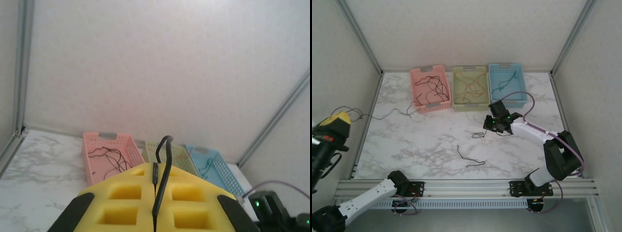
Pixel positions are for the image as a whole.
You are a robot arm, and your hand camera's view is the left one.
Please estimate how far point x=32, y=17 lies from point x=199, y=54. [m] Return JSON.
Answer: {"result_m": 0.592}
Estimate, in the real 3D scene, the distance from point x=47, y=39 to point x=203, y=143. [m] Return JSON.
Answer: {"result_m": 0.862}
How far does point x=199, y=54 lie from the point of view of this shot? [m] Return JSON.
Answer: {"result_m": 0.750}
